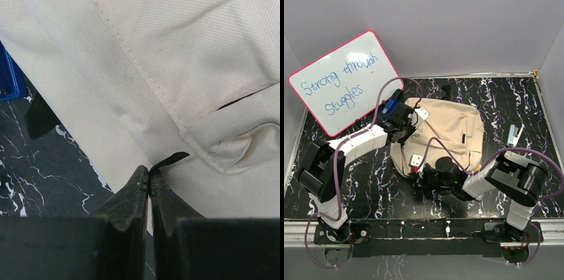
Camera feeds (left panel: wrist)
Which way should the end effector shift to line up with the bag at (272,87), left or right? right
